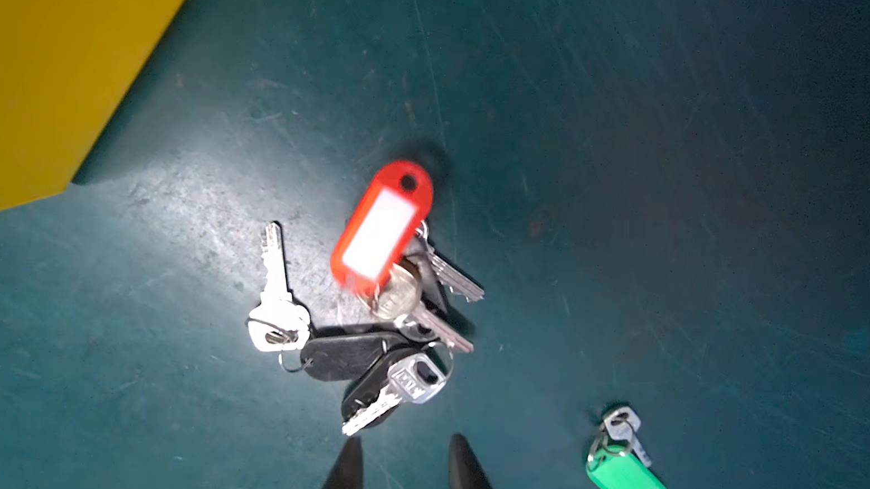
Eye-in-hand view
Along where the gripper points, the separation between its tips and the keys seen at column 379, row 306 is 6.3 cm.
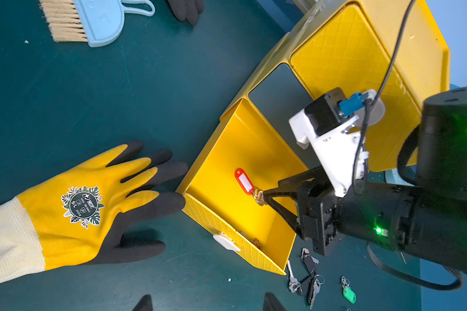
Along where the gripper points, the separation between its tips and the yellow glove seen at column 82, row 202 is 12.3 cm.
